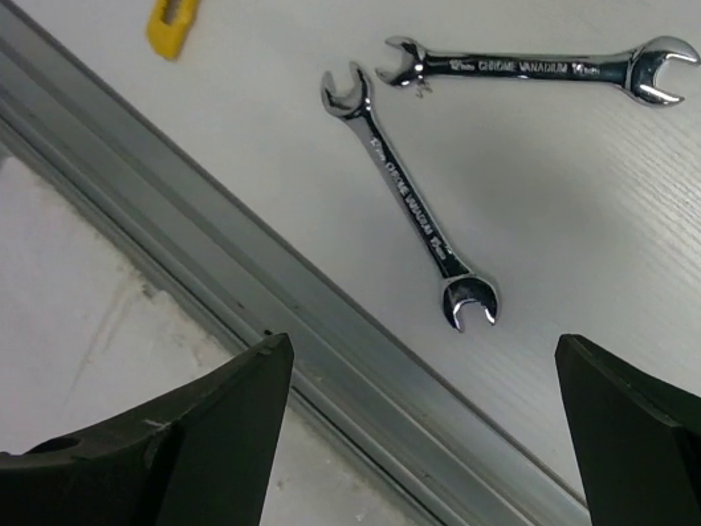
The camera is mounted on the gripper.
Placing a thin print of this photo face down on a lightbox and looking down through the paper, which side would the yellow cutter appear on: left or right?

Right

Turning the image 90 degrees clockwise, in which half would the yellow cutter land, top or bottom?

Top

